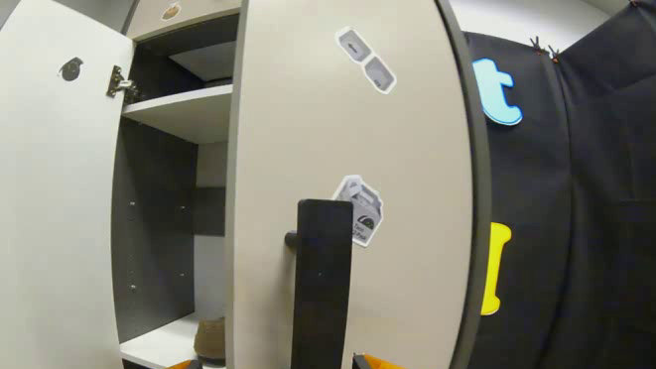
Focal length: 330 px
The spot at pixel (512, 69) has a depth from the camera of 36.8 in.
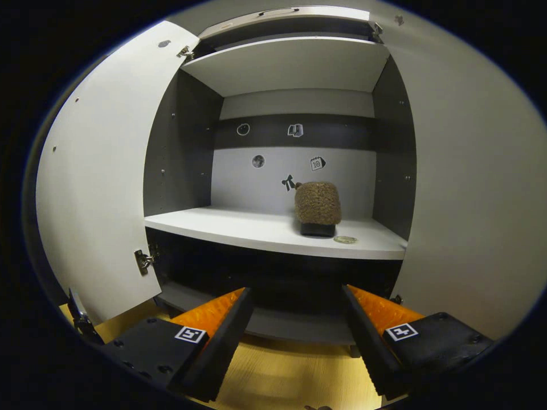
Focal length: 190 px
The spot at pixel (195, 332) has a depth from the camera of 2.6 in.
